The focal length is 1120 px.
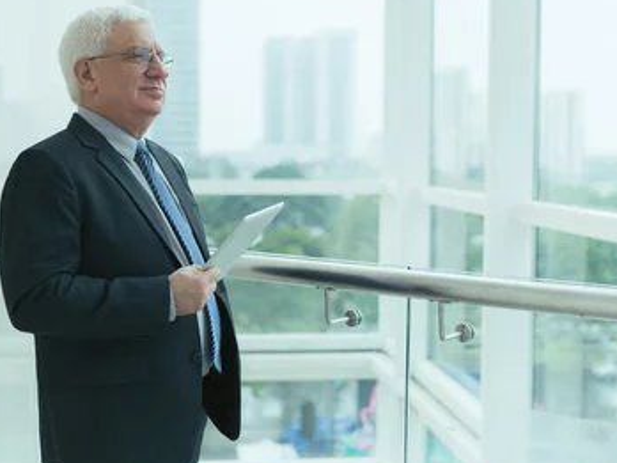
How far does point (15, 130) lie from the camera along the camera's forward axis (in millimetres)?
3467

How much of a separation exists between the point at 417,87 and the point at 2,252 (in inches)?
199

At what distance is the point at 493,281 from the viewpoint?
2200mm

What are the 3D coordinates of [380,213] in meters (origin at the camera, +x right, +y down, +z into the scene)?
(0.46, -0.11, 7.16)

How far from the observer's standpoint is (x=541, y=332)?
185 inches

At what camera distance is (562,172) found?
15.3 feet

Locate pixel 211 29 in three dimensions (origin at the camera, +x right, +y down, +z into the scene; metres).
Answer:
(-0.60, -1.26, 7.04)

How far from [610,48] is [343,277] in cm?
201

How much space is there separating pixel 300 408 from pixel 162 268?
491 centimetres

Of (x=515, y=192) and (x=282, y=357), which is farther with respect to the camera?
(x=282, y=357)

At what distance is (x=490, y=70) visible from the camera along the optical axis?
5.04 m

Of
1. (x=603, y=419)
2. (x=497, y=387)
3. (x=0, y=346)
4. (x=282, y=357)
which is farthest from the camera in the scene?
(x=282, y=357)

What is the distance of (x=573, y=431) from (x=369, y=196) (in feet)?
10.9

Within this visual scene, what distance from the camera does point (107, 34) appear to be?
2.30 m

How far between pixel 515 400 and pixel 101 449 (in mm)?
3070

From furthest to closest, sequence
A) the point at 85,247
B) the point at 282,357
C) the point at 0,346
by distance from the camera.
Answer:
1. the point at 282,357
2. the point at 0,346
3. the point at 85,247

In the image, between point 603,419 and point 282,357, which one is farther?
point 282,357

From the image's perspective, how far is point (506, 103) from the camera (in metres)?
4.99

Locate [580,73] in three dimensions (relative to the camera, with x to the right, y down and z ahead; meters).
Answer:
(1.08, -0.63, 4.42)

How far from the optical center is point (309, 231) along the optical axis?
705 centimetres

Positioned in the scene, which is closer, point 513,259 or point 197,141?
point 513,259

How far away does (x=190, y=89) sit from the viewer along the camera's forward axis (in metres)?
7.04

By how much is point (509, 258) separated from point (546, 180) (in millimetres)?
384
